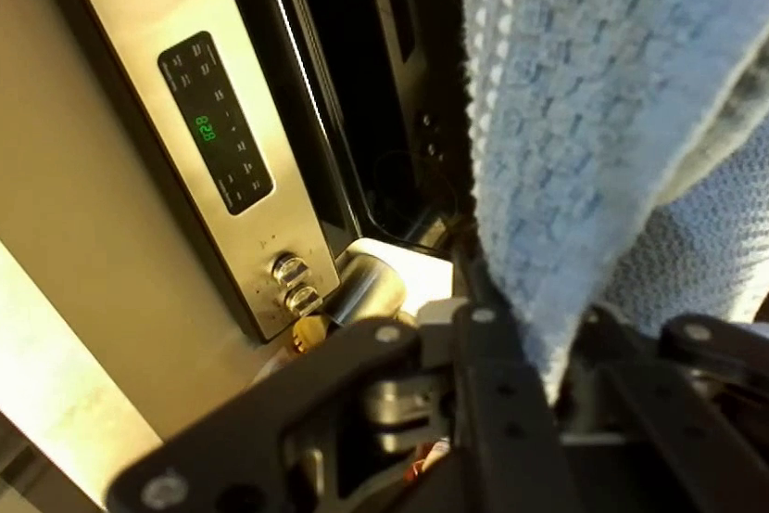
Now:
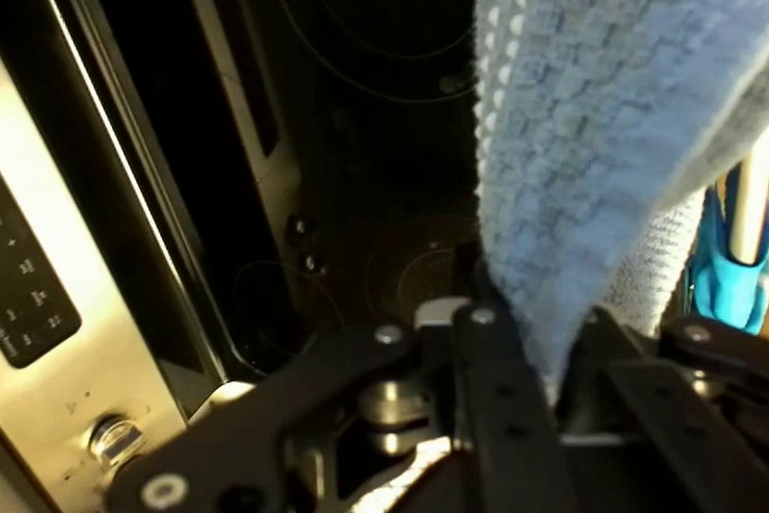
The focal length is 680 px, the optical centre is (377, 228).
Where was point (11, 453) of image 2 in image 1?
[224, 270]
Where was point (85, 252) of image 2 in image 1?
[277, 137]
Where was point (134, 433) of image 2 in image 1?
[302, 267]
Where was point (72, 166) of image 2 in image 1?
[266, 70]
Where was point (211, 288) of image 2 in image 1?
[355, 166]
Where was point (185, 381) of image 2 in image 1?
[334, 234]
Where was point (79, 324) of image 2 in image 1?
[271, 187]
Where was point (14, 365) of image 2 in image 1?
[230, 212]
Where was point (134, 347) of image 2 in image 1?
[304, 206]
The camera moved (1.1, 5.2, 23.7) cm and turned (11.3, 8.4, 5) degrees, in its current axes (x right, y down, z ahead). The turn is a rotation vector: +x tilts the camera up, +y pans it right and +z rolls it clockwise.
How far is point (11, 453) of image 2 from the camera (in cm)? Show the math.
In image 1: (224, 270)
Lens distortion: small
Without the rotation = (224, 270) rotated by (-11.3, -8.4, -5) degrees = (118, 433)
Disparity in x = 118 - 11 = 107 px
Pixels from centre = 118 - 377 = -259 px
Depth = (focal length * move right - pixels from centre * move ahead) / disparity = (680 * 1.1 - (-259) * 23.7) / 107 = (748 - (-6138.3)) / 107 = 6886.3 / 107 = 64.4 cm
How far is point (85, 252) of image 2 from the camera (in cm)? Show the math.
In image 1: (277, 137)
Lens distortion: small
Without the rotation = (277, 137) rotated by (-11.3, -8.4, -5) degrees = (171, 285)
Disparity in x = 171 - 85 = 86 px
Pixels from centre = 171 - 377 = -206 px
Depth = (focal length * move right - pixels from centre * move ahead) / disparity = (680 * 1.1 - (-206) * 23.7) / 86 = (748 - (-4882.2)) / 86 = 5630.2 / 86 = 65.5 cm
